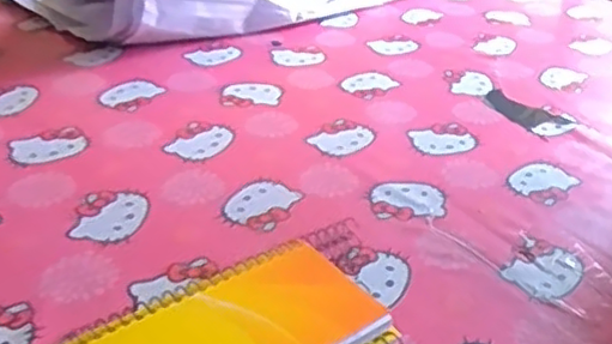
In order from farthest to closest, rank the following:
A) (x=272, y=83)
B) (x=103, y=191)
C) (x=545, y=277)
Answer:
(x=272, y=83) > (x=103, y=191) > (x=545, y=277)

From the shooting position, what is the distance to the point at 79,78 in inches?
43.74

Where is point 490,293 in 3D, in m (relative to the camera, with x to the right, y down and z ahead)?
(0.173, 0.113, 0.679)

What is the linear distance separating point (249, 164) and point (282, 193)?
70mm

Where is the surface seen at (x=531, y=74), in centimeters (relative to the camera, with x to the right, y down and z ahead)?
(34.0, -14.5, 106.5)

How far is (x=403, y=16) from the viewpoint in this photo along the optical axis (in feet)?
4.166

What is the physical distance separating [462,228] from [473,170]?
111mm

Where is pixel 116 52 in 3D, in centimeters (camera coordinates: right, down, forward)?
(-27.1, -18.2, 116.2)

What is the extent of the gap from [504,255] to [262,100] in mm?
435

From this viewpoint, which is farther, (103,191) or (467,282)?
(103,191)

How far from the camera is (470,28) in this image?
122.2 centimetres

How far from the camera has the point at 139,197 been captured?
829 millimetres

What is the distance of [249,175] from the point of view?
0.857 metres

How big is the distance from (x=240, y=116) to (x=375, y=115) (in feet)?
0.569

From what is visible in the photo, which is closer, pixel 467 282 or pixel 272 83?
pixel 467 282

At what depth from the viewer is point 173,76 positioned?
3.572ft

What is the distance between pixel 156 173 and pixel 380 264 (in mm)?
290

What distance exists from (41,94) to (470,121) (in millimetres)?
562

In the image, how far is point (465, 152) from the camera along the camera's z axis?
2.906 ft

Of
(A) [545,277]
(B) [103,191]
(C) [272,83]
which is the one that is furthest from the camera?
(C) [272,83]

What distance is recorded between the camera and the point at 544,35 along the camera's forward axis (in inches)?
46.80

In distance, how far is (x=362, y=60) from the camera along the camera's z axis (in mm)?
1114
